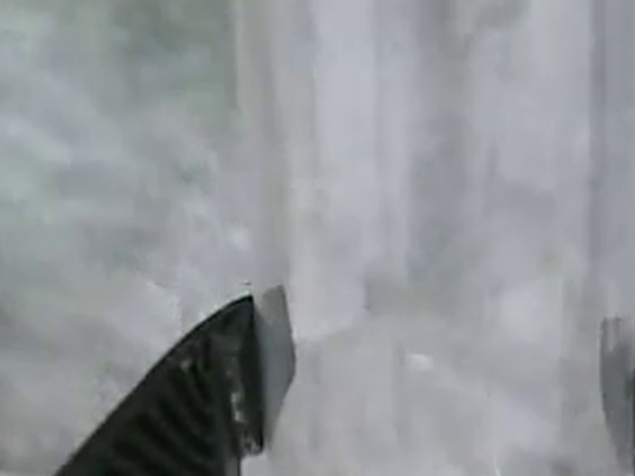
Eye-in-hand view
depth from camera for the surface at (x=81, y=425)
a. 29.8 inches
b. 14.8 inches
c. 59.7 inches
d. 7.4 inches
d
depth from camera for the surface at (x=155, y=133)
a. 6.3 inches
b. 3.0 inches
a
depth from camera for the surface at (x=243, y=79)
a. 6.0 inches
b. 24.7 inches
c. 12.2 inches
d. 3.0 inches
a
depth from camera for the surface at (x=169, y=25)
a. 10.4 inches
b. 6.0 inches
b
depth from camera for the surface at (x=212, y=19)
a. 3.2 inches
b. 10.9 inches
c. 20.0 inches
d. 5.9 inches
d
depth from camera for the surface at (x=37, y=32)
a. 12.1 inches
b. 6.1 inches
b
